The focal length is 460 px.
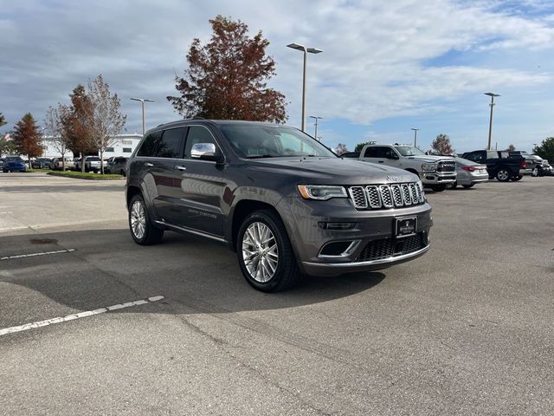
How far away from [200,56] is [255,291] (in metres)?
16.1

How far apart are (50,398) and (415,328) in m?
2.67

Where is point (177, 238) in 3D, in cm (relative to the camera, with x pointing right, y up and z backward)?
(-170, -52, -776)

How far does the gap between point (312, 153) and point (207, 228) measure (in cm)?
160

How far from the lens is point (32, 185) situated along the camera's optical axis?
76.1 ft

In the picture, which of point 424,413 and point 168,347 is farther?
point 168,347

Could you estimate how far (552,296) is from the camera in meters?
4.52

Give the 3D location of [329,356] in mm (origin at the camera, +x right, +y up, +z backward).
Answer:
(368, -1044, -3201)

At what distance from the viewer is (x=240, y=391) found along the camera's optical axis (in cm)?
274

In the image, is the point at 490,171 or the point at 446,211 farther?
the point at 490,171

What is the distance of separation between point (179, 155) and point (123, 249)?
1862mm

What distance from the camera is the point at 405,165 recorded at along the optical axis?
1742 centimetres

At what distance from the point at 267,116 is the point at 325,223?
608 inches

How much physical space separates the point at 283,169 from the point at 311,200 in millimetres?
563

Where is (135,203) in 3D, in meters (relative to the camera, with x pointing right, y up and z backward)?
(-2.29, 0.08, -7.37)

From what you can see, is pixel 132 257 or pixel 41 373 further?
pixel 132 257

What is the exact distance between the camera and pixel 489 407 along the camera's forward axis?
2.56m

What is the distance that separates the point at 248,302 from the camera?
435 centimetres

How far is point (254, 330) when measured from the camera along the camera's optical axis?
3666mm

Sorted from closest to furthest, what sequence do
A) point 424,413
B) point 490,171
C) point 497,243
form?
1. point 424,413
2. point 497,243
3. point 490,171

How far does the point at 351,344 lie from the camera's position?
3.40 m

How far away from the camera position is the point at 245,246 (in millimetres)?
4820

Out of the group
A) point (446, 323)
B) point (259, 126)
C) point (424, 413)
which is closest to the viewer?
point (424, 413)
